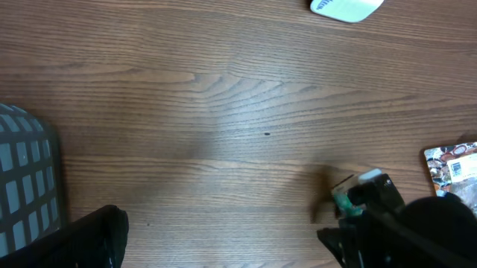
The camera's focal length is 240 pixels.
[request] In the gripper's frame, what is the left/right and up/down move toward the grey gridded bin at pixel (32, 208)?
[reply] Left: 200 mm, then down: 93 mm.
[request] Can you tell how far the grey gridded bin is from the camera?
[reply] 231 mm.
